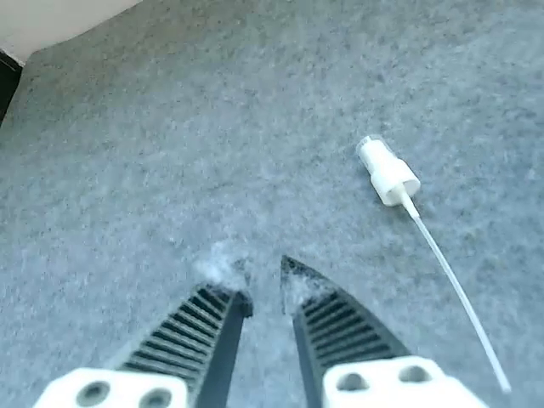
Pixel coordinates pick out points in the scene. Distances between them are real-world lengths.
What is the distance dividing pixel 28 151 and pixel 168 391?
45.1 centimetres

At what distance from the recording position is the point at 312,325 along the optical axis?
0.10 metres

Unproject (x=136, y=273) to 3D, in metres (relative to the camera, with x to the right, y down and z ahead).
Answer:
(-0.104, 0.054, 0.293)

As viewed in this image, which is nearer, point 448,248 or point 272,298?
point 448,248

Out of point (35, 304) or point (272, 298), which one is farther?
point (35, 304)

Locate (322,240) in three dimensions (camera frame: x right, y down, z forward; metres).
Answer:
(0.030, 0.022, 0.232)

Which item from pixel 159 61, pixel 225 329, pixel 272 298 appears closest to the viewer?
pixel 225 329

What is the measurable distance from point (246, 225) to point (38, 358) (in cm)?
20.9

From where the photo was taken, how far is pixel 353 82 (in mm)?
261

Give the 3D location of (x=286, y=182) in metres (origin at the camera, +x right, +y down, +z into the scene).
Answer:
(0.010, -0.014, 0.258)

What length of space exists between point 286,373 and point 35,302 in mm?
248

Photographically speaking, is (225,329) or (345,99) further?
(345,99)

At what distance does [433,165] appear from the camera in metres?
0.22

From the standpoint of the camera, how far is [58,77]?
0.46 meters

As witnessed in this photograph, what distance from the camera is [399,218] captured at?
0.705ft

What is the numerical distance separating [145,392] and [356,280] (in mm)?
158

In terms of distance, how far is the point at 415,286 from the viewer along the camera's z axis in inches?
7.85

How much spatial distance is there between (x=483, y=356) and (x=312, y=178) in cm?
13.3

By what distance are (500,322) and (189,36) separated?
1.115 ft

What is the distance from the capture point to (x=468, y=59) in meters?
0.23

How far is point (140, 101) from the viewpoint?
1.206 ft

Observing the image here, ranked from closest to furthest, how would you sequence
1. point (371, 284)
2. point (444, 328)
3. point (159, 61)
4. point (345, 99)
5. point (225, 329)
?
point (225, 329) < point (444, 328) < point (371, 284) < point (345, 99) < point (159, 61)

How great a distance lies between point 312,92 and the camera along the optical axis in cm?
27.4
